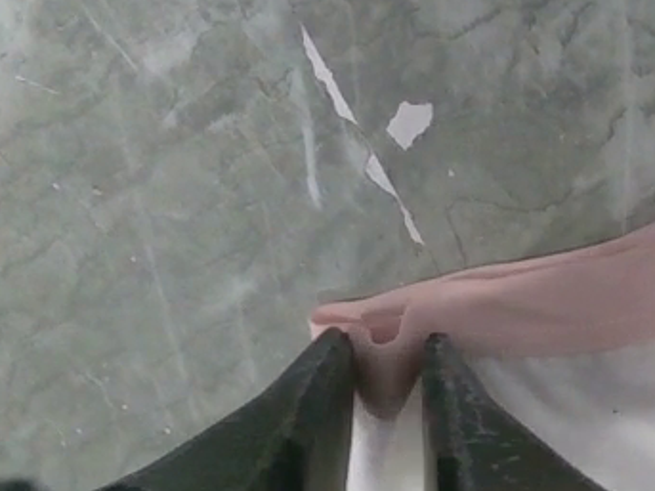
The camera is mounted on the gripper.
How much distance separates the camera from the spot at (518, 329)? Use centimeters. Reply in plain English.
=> The spot at (518, 329) appears at a camera distance of 14.2 centimetres.
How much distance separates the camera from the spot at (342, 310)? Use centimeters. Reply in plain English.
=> The spot at (342, 310) appears at a camera distance of 15.5 centimetres.
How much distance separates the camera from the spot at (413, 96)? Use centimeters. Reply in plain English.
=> The spot at (413, 96) appears at a camera distance of 13.7 centimetres.
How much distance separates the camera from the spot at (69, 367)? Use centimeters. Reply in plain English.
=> The spot at (69, 367) appears at a camera distance of 17.8 centimetres.
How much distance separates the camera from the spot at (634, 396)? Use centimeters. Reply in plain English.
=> The spot at (634, 396) appears at a camera distance of 14.0 centimetres.
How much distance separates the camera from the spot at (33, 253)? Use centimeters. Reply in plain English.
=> The spot at (33, 253) appears at a camera distance of 16.8 centimetres.
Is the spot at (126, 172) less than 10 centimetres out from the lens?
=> Nope
